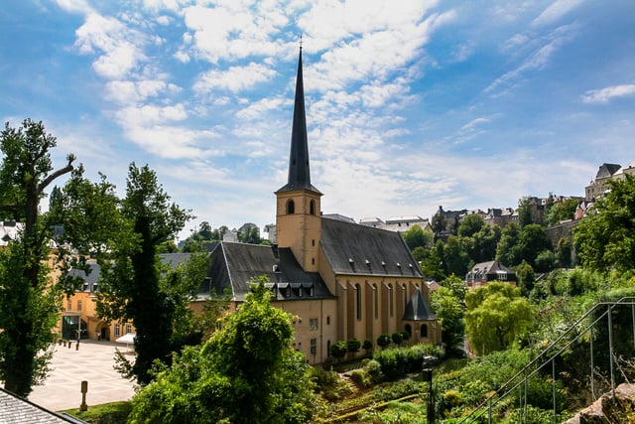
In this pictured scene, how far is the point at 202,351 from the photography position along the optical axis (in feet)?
41.4

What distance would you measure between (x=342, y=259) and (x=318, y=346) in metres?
9.62

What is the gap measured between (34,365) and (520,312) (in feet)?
104

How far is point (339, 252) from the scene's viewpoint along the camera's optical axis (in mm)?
49375

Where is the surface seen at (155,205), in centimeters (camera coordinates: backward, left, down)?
(-2592, 823, -35)

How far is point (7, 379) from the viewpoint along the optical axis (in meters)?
20.4

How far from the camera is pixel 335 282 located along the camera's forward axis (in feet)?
151

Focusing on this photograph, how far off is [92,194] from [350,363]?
28102 millimetres

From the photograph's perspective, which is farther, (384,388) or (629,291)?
(384,388)

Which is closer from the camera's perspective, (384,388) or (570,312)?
(570,312)

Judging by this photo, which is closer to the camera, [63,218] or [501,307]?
[63,218]

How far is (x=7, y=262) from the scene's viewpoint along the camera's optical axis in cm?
2028

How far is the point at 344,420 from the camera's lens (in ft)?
79.0

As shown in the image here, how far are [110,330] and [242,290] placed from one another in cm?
2535

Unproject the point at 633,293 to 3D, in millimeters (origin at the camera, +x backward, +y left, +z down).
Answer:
(-16078, -9939, 2559)

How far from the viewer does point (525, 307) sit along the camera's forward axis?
38.4 metres

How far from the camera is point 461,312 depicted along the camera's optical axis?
62.4m

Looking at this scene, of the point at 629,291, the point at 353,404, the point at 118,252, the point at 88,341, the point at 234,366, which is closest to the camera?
the point at 234,366

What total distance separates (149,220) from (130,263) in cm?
223

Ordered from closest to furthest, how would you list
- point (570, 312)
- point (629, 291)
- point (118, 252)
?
point (629, 291), point (570, 312), point (118, 252)

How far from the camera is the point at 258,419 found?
11.7 meters

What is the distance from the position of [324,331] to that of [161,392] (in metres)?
32.2

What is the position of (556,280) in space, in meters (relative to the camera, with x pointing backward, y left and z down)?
(-75.38, -35.18, 10.09)
